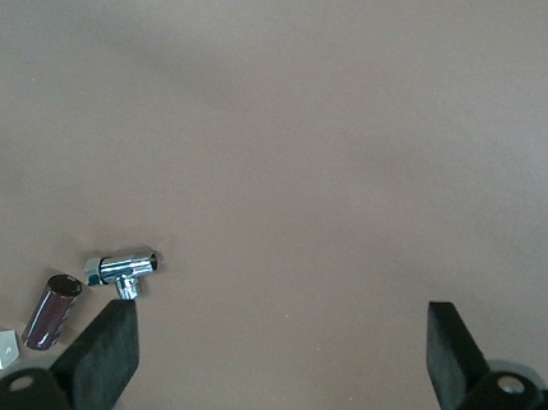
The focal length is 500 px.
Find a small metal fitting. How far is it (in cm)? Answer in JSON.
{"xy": [123, 271], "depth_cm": 42.4}
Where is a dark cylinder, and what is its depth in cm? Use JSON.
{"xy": [63, 289], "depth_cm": 42.9}
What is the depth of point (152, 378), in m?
0.462
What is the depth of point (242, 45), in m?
0.406
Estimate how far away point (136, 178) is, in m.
0.429
